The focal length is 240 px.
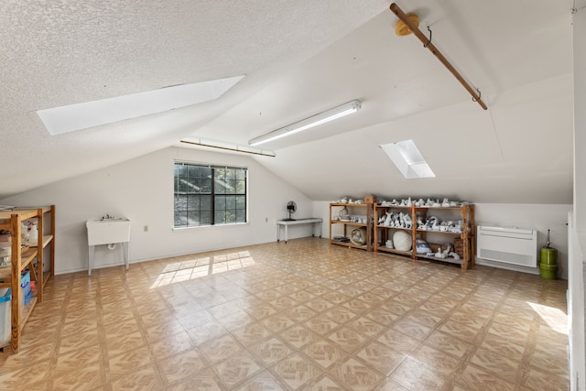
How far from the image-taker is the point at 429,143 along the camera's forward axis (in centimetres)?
385

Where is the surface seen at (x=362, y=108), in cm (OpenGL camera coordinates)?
(91, 114, -320)

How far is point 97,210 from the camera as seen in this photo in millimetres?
4418

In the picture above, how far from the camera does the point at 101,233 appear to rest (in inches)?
157

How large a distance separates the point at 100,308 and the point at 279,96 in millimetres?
3303

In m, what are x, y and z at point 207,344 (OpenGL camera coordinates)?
(-0.77, -1.35, -2.20)

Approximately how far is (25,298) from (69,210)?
1.82 m

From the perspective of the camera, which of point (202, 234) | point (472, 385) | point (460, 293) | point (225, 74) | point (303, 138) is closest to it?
point (225, 74)

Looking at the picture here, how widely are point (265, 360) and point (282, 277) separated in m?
1.96

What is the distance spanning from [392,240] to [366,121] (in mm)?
3430

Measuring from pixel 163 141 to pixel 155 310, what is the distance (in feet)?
7.80

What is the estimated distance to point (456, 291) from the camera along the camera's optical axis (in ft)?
11.2

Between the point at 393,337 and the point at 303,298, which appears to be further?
the point at 303,298

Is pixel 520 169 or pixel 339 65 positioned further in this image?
pixel 520 169

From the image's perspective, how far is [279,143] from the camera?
203 inches

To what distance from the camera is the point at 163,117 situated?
2010mm

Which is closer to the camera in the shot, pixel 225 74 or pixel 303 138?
pixel 225 74

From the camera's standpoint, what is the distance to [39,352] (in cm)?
208

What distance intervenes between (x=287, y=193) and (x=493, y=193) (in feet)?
15.8

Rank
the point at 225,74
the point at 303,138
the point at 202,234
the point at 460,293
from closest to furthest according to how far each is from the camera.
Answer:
the point at 225,74 → the point at 460,293 → the point at 303,138 → the point at 202,234

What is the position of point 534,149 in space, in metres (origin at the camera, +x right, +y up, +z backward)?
(3.24, 0.62, -3.27)

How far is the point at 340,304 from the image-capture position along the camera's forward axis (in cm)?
299

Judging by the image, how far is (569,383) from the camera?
176 cm
